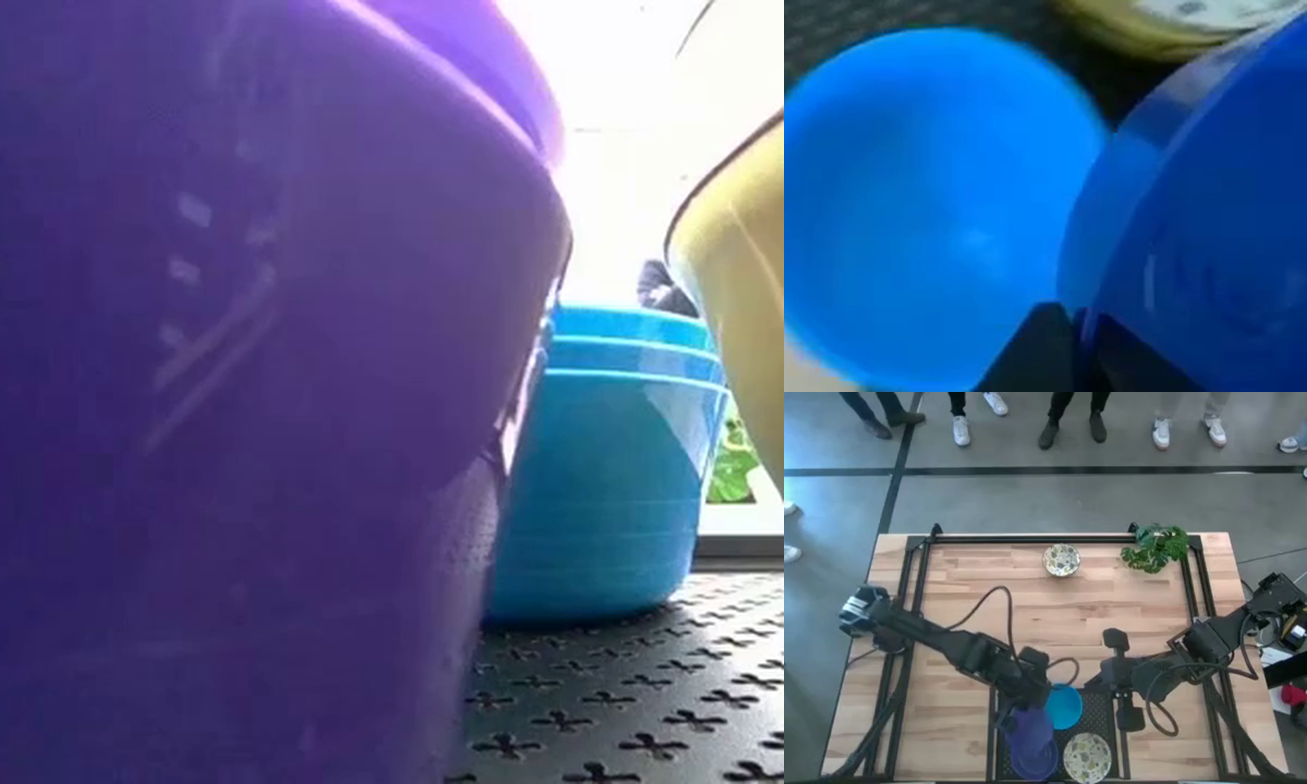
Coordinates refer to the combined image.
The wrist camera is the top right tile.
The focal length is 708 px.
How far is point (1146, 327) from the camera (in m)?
0.13
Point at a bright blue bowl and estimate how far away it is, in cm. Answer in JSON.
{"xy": [915, 212], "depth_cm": 27.4}
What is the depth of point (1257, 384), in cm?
14.4
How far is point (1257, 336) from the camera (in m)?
0.14
